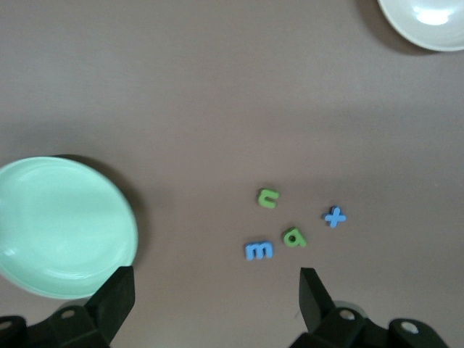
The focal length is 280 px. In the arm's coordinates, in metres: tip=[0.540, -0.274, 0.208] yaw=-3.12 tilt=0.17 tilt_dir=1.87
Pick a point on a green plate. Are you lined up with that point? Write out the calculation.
Green plate: pixel (61, 227)
Where the gripper would land: (218, 184)
Gap right in the picture ~ -0.213 m
Gap up in the picture ~ -0.053 m
Picture right, in the arm's axes = (cos(yaw), sin(yaw)) = (cos(-3.12), sin(-3.12)) = (-1.000, -0.022)
Picture up, in the arm's axes = (-sin(yaw), cos(yaw)) = (0.022, -1.000)
Move = gap right * picture right + gap up * picture up = -0.213 * (-1.000, -0.022) + (-0.053) * (0.022, -1.000) = (0.212, 0.058) m
Goal = tip + move = (0.540, -0.274) + (0.212, 0.058) = (0.752, -0.216) m
Length of the move = sqrt(0.212**2 + 0.058**2) = 0.220 m
Lined up (within 0.02 m)? 0.220 >= 0.02, so no
